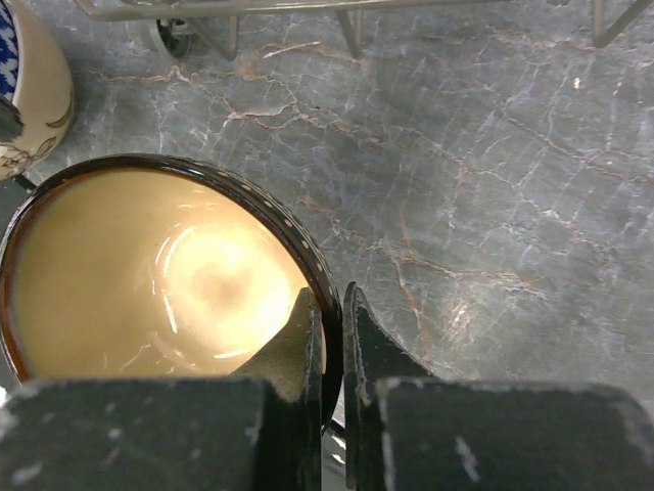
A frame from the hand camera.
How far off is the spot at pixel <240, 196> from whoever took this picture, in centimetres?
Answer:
The spot at pixel <240, 196> sits about 11.7 centimetres away.
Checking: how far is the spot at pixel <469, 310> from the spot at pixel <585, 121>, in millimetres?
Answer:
Around 115 millimetres, point to point.
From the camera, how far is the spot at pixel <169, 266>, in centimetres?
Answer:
Maybe 17.1 centimetres.
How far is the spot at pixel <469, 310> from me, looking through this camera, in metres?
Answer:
The depth is 0.235 metres.
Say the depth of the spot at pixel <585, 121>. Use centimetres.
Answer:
22.4 centimetres.
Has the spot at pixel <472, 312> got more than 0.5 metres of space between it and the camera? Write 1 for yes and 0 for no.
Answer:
0
